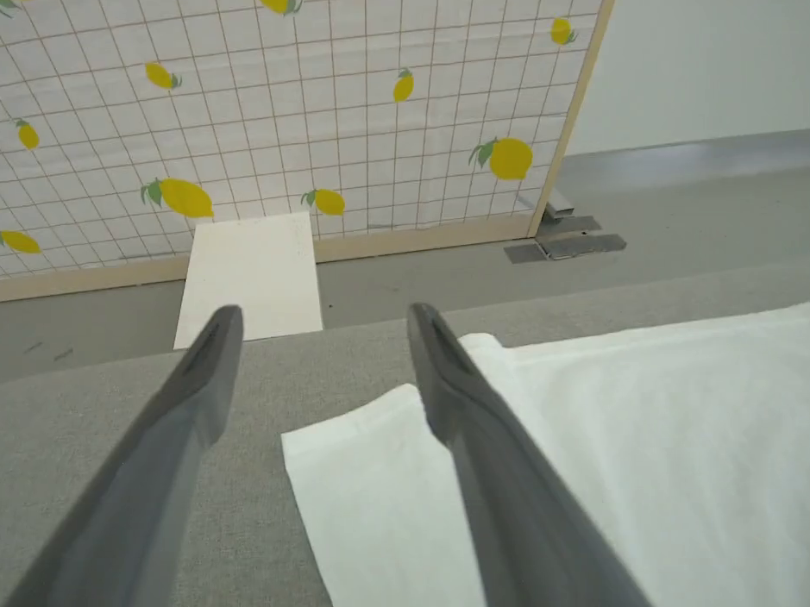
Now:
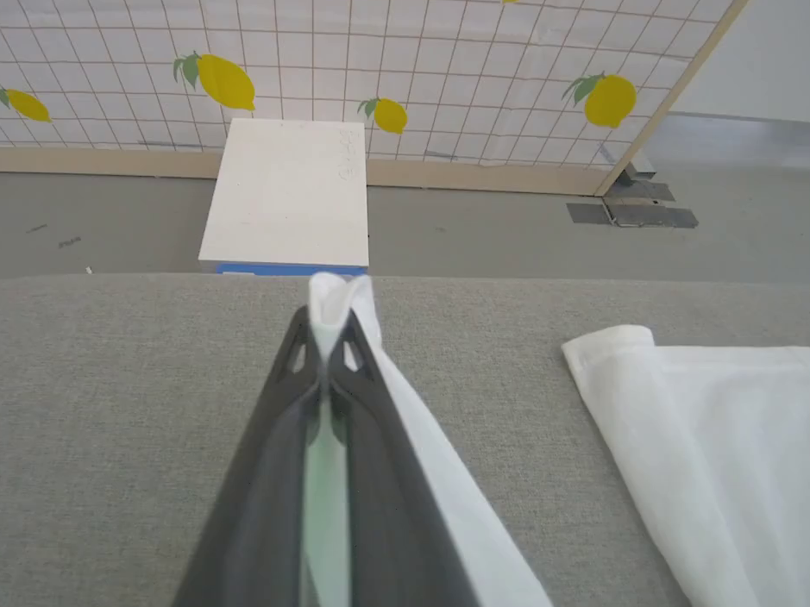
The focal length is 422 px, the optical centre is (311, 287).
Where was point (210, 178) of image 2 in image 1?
[181, 279]
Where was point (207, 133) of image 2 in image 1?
[176, 240]
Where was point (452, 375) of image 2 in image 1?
[350, 396]
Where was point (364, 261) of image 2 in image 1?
[319, 327]
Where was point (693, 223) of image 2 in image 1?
[622, 245]
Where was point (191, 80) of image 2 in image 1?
[157, 201]
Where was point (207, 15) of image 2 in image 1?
[161, 149]
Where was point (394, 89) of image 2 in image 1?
[327, 180]
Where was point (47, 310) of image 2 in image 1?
[35, 399]
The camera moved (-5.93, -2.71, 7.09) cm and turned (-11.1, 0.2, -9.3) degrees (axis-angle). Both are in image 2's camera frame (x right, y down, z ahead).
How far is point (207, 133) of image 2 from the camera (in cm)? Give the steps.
In image 1: (176, 240)
Lens distortion: small
Corrected for the turn = (176, 240) rotated by (11.1, -0.2, 9.3) degrees = (185, 132)
Disparity in x = 185 - 207 = -22 px
Pixels from centre = 185 - 311 = -126 px
Depth = (focal length * move right - pixels from centre * move ahead) / disparity = (422 * (-5.93) - (-126) * 7.09) / (-22) = (-2502.46 - (-893.34)) / (-22) = -1609.12 / (-22) = 73.1 cm
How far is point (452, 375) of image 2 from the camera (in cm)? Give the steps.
In image 1: (350, 396)
Lens distortion: small
Corrected for the turn = (350, 396) rotated by (11.1, -0.2, 9.3) degrees = (336, 317)
Disparity in x = 336 - 452 = -116 px
Pixels from centre = 336 - 311 = 25 px
Depth = (focal length * move right - pixels from centre * move ahead) / disparity = (422 * (-5.93) - 25 * 7.09) / (-116) = (-2502.46 - 177.25) / (-116) = -2679.71 / (-116) = 23.1 cm
